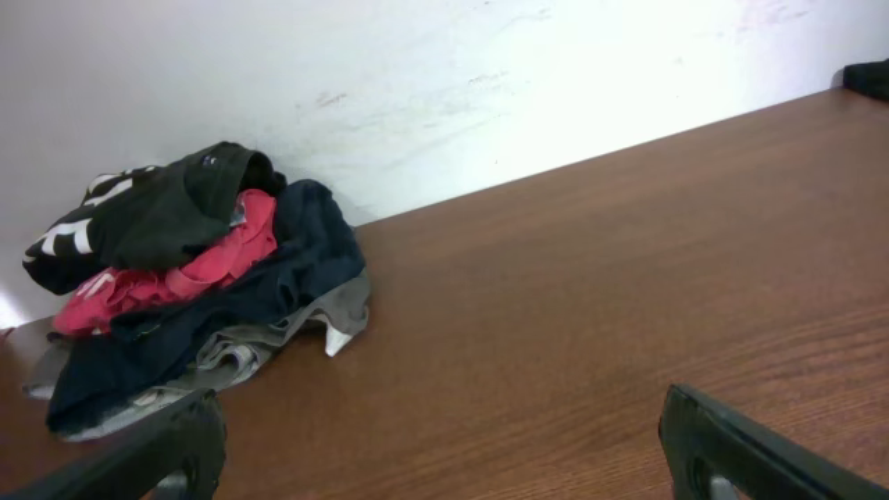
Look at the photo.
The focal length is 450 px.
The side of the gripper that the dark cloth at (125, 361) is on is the left.
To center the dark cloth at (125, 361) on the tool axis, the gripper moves 0.27 metres left and 0.18 metres down.
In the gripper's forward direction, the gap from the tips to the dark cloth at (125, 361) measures 0.23 metres.
